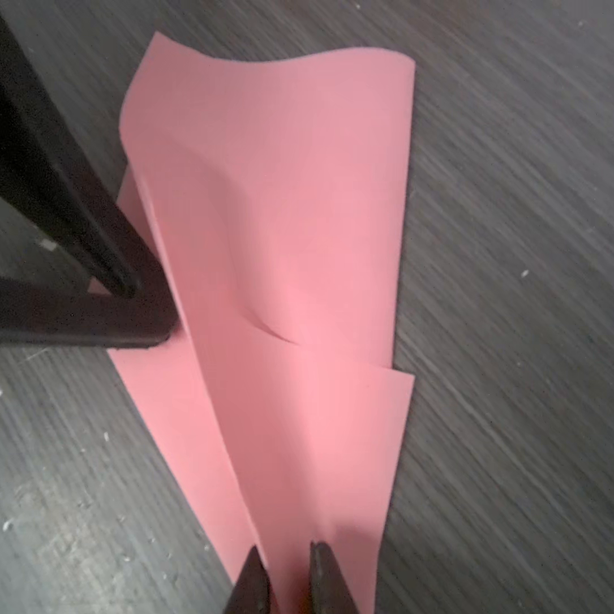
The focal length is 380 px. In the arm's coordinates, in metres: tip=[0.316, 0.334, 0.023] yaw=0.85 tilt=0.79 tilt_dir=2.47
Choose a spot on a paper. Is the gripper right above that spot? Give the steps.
Paper: at (266, 182)
Going straight down, the gripper lands at: (291, 555)
Gap right in the picture ≈ -0.009 m
Gap up in the picture ≈ 0.109 m
Picture right, in the arm's axes = (cos(yaw), sin(yaw)) = (cos(0.85), sin(0.85)) = (0.660, 0.751)
Picture up, in the arm's axes = (-sin(yaw), cos(yaw)) = (-0.751, 0.660)
Move = gap right × picture right + gap up × picture up = -0.009 × (0.660, 0.751) + 0.109 × (-0.751, 0.660) = (-0.088, 0.065) m
Goal = tip + move = (0.316, 0.334) + (-0.088, 0.065) = (0.228, 0.399) m
Distance to move = √((-0.088)² + 0.065²) = 0.109 m
Lined up (within 0.02 m)? 0.109 ≥ 0.02, so no
